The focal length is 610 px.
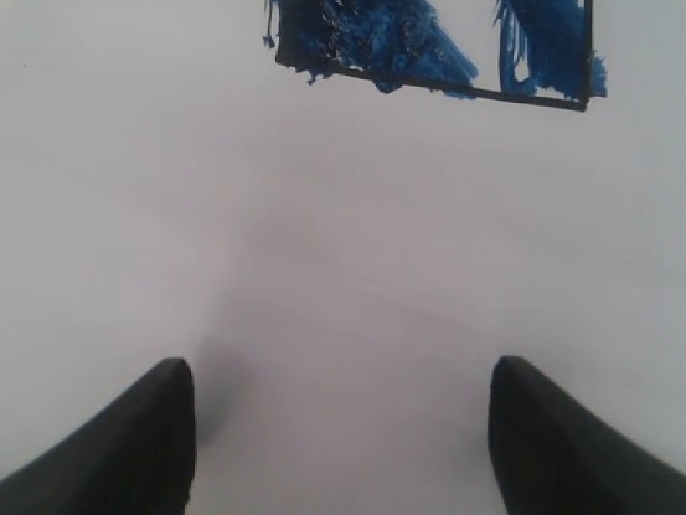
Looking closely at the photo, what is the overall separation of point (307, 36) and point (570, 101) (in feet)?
0.229

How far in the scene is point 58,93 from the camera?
157 millimetres

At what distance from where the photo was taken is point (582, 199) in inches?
5.80

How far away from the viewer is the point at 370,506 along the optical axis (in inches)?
4.84

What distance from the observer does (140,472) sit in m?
0.092

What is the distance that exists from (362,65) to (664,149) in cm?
7.7

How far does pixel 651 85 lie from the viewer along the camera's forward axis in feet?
0.512

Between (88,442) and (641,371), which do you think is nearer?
(88,442)

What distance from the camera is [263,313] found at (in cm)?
13.7

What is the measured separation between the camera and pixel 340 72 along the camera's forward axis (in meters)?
0.158

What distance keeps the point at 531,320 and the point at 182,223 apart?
0.272ft

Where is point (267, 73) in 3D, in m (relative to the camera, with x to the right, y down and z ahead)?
(-0.020, -0.048, 0.158)

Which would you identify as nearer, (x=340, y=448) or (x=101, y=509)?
(x=101, y=509)

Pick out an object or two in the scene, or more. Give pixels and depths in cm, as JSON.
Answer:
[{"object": "square", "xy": [436, 37], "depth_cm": 15.9}]

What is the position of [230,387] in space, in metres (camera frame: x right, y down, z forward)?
(-0.024, 0.028, 0.131)

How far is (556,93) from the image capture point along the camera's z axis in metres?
0.155

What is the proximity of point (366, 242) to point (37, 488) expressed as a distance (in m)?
0.086
